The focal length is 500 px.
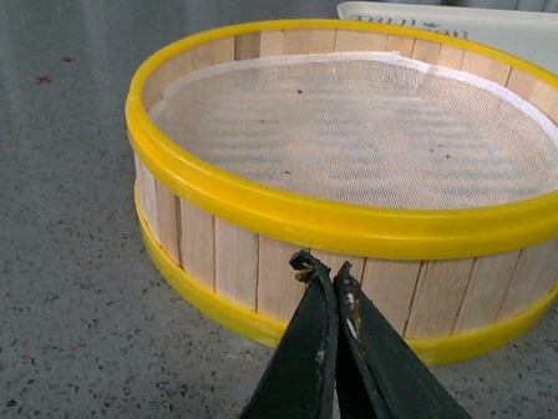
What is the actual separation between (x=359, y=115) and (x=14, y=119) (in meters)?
0.23

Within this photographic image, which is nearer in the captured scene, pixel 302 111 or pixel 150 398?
pixel 150 398

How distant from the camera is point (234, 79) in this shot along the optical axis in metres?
0.30

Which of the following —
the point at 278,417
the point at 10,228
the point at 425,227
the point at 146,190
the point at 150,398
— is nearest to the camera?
the point at 278,417

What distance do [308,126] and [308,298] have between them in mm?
200

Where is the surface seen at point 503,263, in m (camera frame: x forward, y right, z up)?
(0.162, 0.073, -0.018)

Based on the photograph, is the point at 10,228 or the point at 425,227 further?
the point at 10,228

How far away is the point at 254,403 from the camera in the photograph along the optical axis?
6.7 cm

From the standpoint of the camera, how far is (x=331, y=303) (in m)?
0.09

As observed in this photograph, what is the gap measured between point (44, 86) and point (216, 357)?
0.937ft

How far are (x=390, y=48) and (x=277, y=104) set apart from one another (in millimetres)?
91

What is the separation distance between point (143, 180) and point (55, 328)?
0.07 meters

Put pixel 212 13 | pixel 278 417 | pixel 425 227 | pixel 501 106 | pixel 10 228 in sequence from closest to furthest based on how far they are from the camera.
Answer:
pixel 278 417 → pixel 425 227 → pixel 10 228 → pixel 501 106 → pixel 212 13

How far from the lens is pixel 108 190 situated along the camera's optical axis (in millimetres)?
264

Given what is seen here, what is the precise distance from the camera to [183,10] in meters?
0.60

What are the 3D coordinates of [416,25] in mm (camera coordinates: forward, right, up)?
(605, 171, 228)

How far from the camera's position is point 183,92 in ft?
0.89

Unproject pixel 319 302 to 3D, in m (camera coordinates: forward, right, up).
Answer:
(0.088, 0.007, -0.016)

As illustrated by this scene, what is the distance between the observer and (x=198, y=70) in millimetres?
288

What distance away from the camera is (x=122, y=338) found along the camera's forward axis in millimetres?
187

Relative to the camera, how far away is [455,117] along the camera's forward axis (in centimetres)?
29.7

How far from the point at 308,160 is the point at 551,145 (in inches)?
4.80
